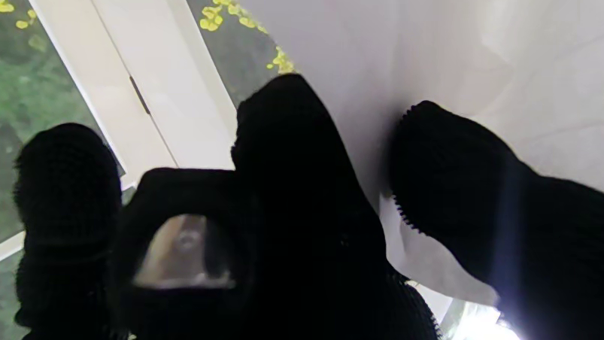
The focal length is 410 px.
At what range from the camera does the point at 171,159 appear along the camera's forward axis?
1.339ft

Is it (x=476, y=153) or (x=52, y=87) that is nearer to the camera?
(x=476, y=153)

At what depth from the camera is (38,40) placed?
1.047 feet

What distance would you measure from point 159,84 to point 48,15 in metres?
0.11

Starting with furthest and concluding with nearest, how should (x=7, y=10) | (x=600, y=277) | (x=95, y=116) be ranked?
(x=95, y=116) → (x=7, y=10) → (x=600, y=277)

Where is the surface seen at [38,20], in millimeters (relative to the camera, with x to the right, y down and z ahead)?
(-224, -127, 316)

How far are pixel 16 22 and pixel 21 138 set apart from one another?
98 mm

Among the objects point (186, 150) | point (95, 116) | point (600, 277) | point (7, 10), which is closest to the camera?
point (600, 277)

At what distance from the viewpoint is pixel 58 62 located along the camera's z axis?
1.086ft

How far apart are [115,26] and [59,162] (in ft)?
1.10

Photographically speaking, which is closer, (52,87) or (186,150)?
(52,87)

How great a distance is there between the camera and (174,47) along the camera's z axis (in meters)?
0.39

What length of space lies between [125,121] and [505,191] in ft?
1.20

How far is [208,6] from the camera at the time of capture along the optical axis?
1.340 feet

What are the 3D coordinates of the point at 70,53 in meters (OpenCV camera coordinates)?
(-0.205, -0.103, 0.336)

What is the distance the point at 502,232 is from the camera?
7.2cm

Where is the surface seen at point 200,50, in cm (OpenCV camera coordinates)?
(-10.6, -12.4, 41.0)

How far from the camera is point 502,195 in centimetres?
7.3

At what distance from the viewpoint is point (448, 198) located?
7.9 cm

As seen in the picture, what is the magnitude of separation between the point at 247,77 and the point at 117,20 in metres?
0.15

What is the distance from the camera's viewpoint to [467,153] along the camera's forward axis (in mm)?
80

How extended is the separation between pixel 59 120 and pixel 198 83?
13.8 cm
